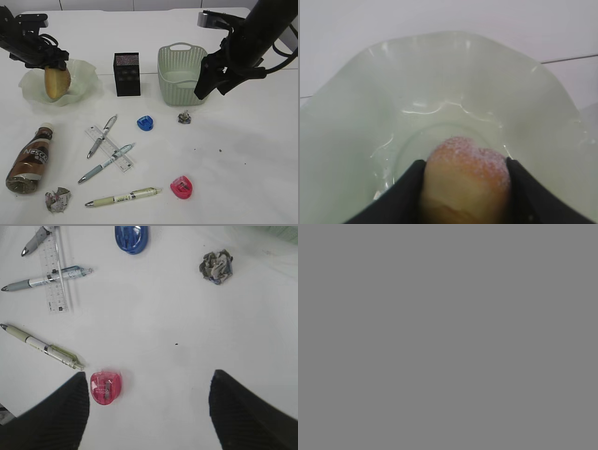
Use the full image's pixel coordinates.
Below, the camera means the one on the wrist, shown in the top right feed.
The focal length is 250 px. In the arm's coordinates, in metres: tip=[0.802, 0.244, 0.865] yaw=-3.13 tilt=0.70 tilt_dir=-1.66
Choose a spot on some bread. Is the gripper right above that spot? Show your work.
Bread: at (466, 187)
Where the gripper would land: (466, 177)
Offset right in the picture: about -0.003 m
Offset up in the picture: about -0.006 m
Picture right, in the arm's axes = (cos(yaw), sin(yaw)) = (cos(-3.13), sin(-3.13)) = (-1.000, -0.012)
Picture up, in the arm's axes = (-sin(yaw), cos(yaw)) = (0.012, -1.000)
Move = offset right * picture right + offset up * picture up = -0.003 * (-1.000, -0.012) + (-0.006) * (0.012, -1.000) = (0.003, 0.006) m
New position = tip + move = (0.802, 0.244) + (0.003, 0.006) = (0.805, 0.250) m
Length of the move = sqrt(0.003^2 + 0.006^2) = 0.007 m
Lined up (within 0.02 m)? 0.007 < 0.02, so yes
